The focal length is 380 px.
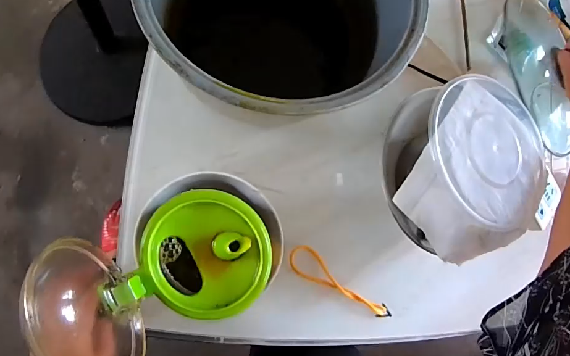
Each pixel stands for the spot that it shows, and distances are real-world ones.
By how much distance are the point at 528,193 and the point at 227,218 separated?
0.279m

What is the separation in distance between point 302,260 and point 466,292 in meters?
0.231

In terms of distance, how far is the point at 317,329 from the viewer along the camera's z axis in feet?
1.274

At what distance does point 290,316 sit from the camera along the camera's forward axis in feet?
1.254

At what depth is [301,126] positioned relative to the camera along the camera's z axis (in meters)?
0.404

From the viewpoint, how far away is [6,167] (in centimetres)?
73.5

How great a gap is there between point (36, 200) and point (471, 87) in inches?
33.86

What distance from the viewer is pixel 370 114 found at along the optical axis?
1.397 ft

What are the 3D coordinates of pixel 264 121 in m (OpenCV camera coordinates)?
(-0.021, -0.059, 0.396)

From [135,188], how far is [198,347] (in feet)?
1.761

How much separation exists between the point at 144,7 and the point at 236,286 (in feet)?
0.661

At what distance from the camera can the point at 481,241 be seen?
0.304 m

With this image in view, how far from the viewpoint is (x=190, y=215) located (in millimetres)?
219

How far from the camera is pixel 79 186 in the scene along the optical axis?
760 millimetres

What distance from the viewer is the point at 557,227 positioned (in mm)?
300

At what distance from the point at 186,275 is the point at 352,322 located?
0.702 ft

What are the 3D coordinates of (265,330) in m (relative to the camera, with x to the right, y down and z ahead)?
(-0.020, 0.162, 0.381)

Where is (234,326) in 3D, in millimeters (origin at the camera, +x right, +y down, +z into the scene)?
(-51, 154, 371)
